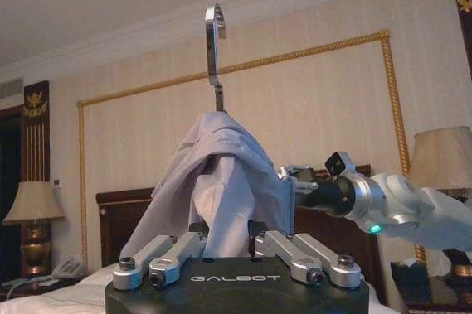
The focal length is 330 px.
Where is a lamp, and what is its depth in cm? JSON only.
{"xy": [34, 208], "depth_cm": 245.9}
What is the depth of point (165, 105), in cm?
249.1
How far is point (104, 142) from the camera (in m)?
2.673
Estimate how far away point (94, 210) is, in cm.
263.8
